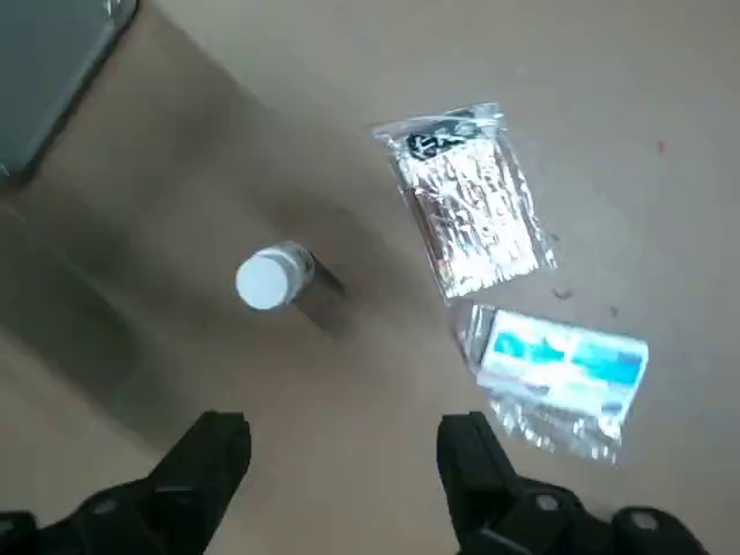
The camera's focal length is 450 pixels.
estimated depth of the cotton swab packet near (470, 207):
27.8 cm
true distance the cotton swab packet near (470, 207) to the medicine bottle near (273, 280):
12.8 cm
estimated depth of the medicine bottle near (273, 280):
23.9 cm
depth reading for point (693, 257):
27.1 cm
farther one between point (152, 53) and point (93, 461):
point (93, 461)
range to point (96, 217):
30.2 cm
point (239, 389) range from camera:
31.7 cm
